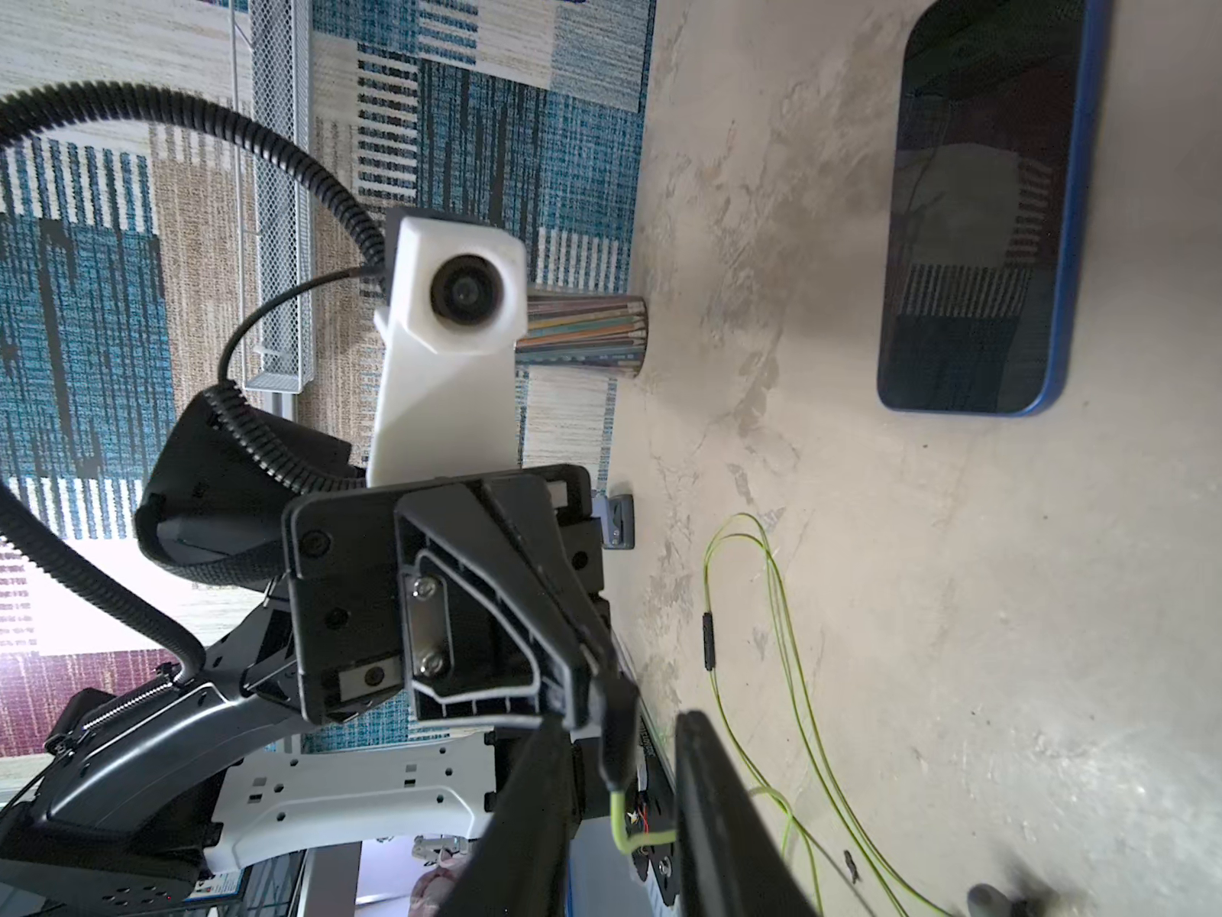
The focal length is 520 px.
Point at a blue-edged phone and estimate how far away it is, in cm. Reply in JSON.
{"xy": [1005, 62], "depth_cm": 17.7}
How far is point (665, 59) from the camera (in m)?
0.514
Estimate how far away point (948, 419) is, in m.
0.202
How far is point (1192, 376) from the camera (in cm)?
13.4
